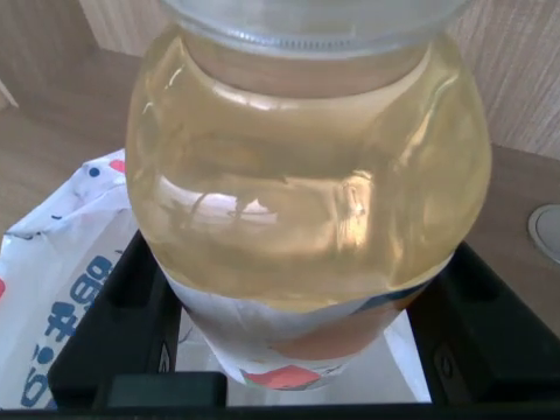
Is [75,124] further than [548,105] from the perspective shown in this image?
Yes

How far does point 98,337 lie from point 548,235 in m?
0.34

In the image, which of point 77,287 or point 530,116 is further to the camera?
point 530,116

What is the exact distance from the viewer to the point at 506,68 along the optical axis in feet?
0.97

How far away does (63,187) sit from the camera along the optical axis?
7.92 inches

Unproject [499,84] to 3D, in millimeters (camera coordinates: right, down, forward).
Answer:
(170, -98, 307)

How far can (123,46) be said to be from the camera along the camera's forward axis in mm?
445

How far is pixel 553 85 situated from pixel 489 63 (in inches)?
1.85

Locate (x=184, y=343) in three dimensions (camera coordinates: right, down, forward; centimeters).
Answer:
(-6.3, 8.8, 24.7)

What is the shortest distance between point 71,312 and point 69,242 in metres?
0.04

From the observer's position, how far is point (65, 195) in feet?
0.66

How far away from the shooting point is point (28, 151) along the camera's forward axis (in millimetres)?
386

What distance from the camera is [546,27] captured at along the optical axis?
0.879ft

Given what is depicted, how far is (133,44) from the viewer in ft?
1.44

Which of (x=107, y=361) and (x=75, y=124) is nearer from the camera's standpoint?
(x=107, y=361)

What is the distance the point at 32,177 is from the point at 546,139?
46.7 centimetres

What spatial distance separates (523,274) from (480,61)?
6.44 inches

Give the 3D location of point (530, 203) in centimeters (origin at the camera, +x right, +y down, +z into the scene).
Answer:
(20.6, -0.5, 32.7)

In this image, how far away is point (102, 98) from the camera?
0.43m

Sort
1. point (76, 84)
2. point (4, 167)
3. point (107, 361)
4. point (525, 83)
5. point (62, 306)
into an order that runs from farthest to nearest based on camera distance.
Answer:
point (76, 84) > point (4, 167) > point (525, 83) > point (62, 306) > point (107, 361)

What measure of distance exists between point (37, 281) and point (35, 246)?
0.74 inches

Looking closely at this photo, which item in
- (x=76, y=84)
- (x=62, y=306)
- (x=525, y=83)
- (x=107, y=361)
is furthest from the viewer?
(x=76, y=84)

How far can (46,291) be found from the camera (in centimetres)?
19.5
